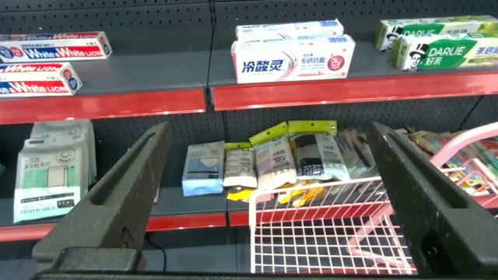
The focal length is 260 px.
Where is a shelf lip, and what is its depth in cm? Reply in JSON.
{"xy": [468, 84], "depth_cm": 46.0}
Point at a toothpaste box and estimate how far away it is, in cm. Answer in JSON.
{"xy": [28, 78], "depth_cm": 40.1}
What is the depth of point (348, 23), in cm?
63.8
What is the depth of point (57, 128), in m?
0.81
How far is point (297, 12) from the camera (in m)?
0.65
